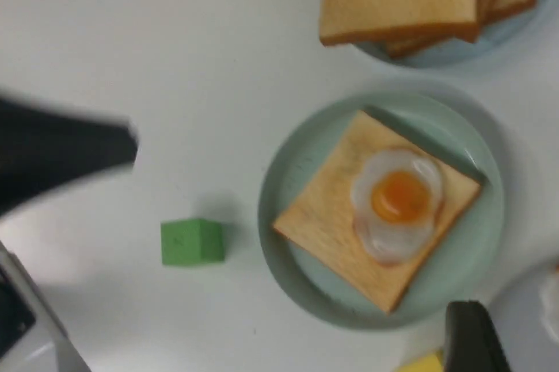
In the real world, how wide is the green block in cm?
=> 4.7 centimeters
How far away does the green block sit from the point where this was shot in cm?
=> 40.7 centimeters
